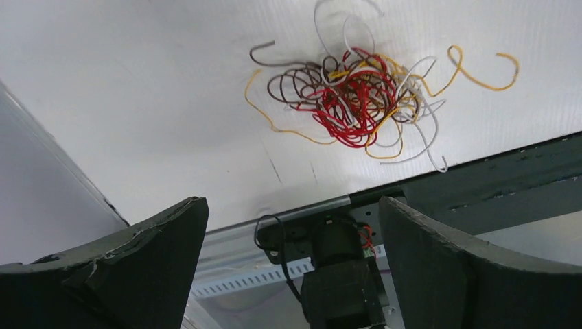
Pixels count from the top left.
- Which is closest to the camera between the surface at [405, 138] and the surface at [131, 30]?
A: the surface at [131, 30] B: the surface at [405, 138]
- A
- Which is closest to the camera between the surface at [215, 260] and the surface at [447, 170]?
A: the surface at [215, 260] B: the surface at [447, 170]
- B
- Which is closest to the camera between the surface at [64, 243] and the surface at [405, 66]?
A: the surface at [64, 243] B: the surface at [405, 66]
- B
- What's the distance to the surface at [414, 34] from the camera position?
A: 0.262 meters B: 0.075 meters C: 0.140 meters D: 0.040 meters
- A
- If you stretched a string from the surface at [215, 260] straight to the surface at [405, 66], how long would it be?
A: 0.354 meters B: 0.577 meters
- A
